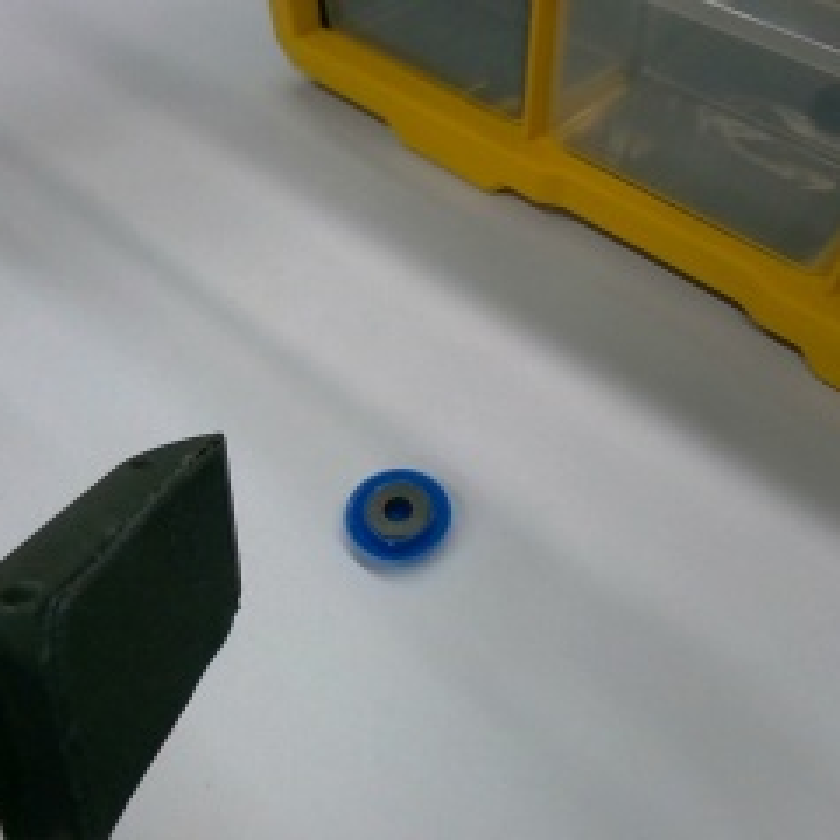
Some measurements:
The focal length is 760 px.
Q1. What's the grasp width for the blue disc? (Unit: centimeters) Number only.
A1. 2.7

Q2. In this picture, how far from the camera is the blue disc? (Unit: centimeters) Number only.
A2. 20.7

